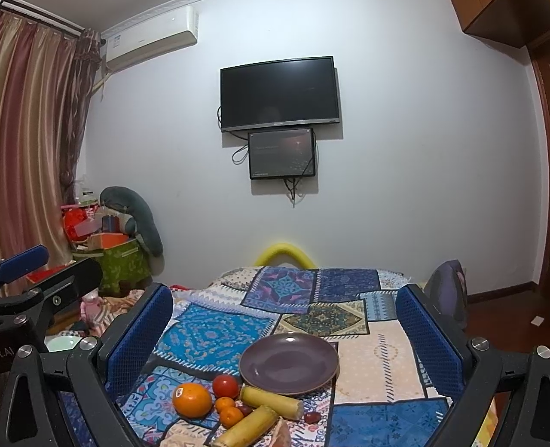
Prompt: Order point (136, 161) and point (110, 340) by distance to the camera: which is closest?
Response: Point (110, 340), it seems.

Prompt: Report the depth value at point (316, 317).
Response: Its depth is about 0.68 meters.

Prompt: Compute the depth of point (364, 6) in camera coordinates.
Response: Estimated at 1.31 meters.

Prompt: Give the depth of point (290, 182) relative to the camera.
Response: Roughly 1.61 meters from the viewpoint.

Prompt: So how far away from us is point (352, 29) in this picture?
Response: Around 1.36 meters.

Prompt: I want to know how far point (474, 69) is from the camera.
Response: Somewhere near 1.24 meters.

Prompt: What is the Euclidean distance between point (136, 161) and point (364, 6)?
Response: Approximately 2.01 meters.

